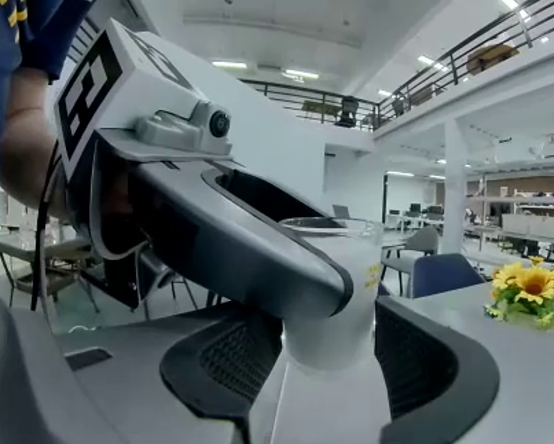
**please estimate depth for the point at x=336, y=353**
7.2 centimeters

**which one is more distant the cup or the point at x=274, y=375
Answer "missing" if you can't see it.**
The point at x=274, y=375

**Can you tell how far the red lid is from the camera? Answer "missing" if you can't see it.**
missing

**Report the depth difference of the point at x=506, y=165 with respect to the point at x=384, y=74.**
-297.9 centimeters

